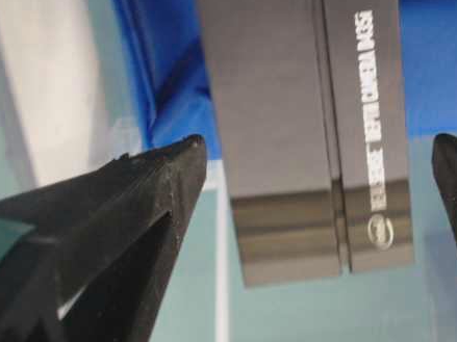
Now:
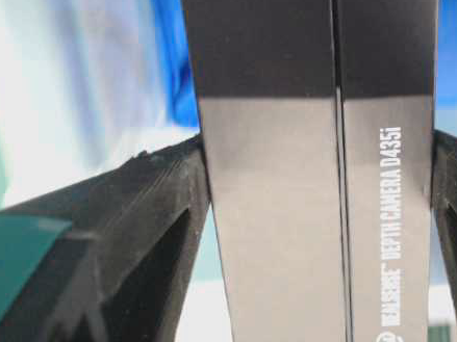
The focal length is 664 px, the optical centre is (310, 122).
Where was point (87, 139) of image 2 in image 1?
hidden
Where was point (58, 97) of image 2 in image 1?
out of view
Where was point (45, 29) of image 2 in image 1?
out of view
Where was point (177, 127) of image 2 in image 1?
hidden
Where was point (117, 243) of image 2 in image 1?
on the gripper
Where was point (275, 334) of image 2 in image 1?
out of view
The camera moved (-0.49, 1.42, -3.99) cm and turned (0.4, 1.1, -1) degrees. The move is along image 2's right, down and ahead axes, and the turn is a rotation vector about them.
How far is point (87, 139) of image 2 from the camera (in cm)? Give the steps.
Match in image 1: hidden, so can't triangulate
Estimated depth ≈ 19.7 cm
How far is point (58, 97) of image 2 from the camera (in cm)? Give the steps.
Match in image 1: out of view, so can't triangulate
Estimated depth ≈ 17.7 cm
